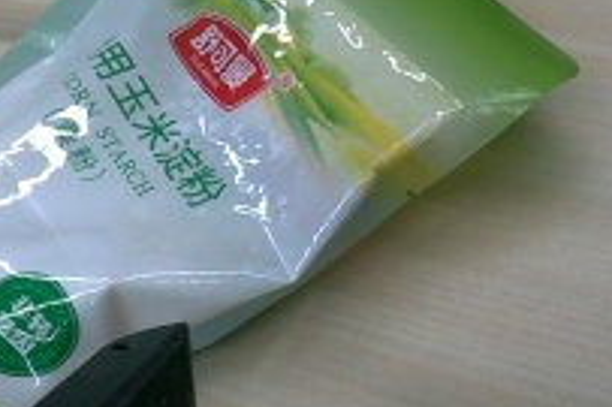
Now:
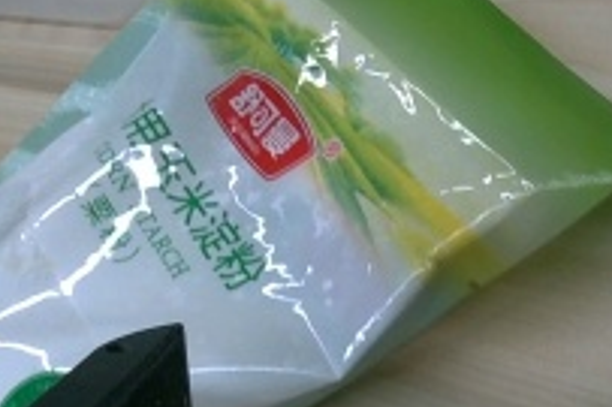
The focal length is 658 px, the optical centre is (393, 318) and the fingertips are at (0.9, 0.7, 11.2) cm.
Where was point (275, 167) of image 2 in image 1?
[234, 98]
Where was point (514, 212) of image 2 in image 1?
[444, 126]
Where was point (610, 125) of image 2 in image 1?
[528, 45]
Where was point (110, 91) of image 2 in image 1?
[73, 30]
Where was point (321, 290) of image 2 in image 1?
[276, 206]
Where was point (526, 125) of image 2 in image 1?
[458, 56]
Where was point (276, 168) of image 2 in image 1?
[234, 99]
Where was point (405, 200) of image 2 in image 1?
[350, 121]
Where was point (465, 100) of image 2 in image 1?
[403, 31]
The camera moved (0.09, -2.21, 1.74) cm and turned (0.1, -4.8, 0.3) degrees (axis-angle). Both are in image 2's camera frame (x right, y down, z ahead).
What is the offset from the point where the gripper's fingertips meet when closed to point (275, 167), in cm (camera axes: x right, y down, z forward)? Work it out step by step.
In image 1: (234, 98)
Lens distortion: small
Without the rotation = (234, 98) rotated by (-0.1, 4.8, -0.3) degrees = (290, 104)
Parallax in y = 104 - 167 = -63 px
Pixels from centre = 104 - 318 = -214 px
Depth = (focal length * move down - pixels from centre * move ahead) / parallax = (658 * (-2.21) - (-214) * 1.74) / (-63) = (-1454.18 - (-372.36)) / (-63) = -1081.82 / (-63) = 17.2 cm
Right of the camera = (x - centre x) * depth / focal length = (275 - 393) * 17.2 / 658 = -3.1 cm
Down from the camera = (y - centre y) * depth / focal length = (167 - 318) * 17.2 / 658 = -3.9 cm
Offset = (right, down, depth) - fingertips = (-3.1, -3.9, 17.2) - (0.9, 0.7, 11.2) = (-4.0, -4.6, 6.0) cm
Between the fingers? no
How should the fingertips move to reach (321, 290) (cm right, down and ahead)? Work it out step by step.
In image 1: (276, 206)
Lens distortion: small
Without the rotation = (276, 206) rotated by (-0.1, 4.8, -0.3) degrees = (332, 209)
Parallax in y = 209 - 290 = -81 px
Pixels from centre = 209 - 318 = -109 px
Depth = (focal length * move down - pixels from centre * move ahead) / parallax = (658 * (-2.21) - (-109) * 1.74) / (-81) = (-1454.18 - (-189.66)) / (-81) = -1264.52 / (-81) = 15.6 cm
Right of the camera = (x - centre x) * depth / focal length = (321 - 393) * 15.6 / 658 = -1.7 cm
Down from the camera = (y - centre y) * depth / focal length = (290 - 318) * 15.6 / 658 = -0.7 cm
Offset = (right, down, depth) - fingertips = (-1.7, -0.7, 15.6) - (0.9, 0.7, 11.2) = (-2.6, -1.4, 4.4) cm
Between the fingers? no
